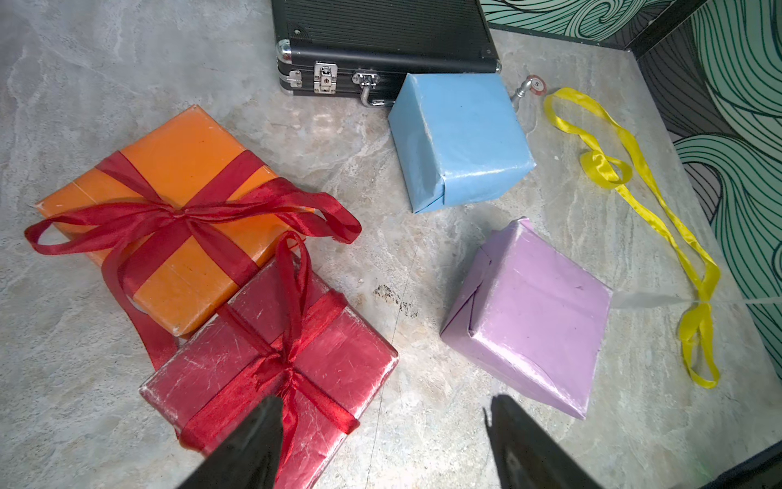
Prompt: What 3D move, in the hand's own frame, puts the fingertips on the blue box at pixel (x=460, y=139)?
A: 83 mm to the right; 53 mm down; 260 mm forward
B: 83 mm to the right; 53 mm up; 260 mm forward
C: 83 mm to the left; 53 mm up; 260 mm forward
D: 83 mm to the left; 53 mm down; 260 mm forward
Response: B

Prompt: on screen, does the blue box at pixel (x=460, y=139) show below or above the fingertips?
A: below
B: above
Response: B

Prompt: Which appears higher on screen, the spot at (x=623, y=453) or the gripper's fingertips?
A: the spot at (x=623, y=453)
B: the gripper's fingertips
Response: B

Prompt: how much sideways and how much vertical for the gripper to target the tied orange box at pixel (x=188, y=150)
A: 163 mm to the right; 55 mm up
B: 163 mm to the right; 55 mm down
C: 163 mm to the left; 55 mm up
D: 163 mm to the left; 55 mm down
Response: C

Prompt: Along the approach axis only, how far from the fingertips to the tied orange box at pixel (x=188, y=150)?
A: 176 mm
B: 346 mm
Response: A

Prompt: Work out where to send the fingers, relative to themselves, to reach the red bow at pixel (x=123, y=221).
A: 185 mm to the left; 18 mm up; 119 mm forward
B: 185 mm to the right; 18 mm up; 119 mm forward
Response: A

